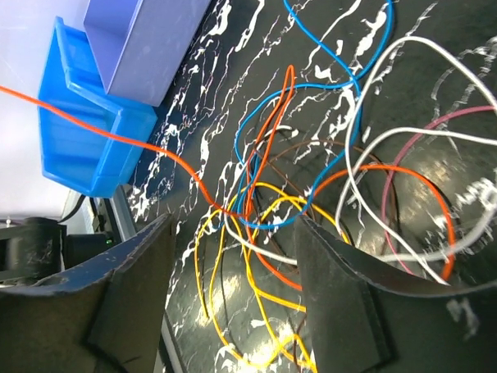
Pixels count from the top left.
To line the blue bin near (89,163) up with the gripper, the robot's other arm would have to move it in this image to the right.
Side of the lilac plastic bin near (140,22) the gripper is on (as seen in the image): right
The vertical direction in the picture that takes the blue bin near (89,163) to the lilac plastic bin near (140,22) is up.
